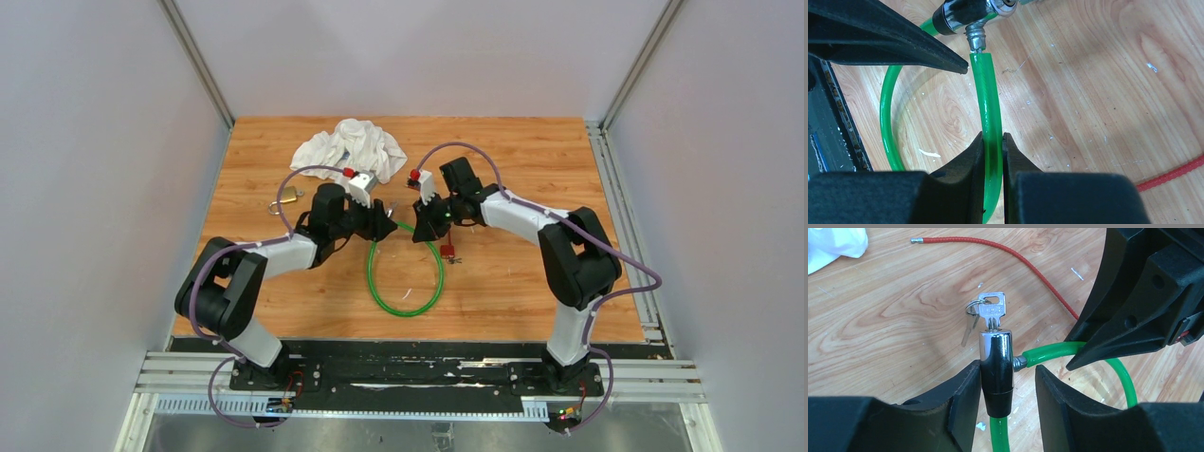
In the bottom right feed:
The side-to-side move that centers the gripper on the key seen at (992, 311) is 1 cm to the left.
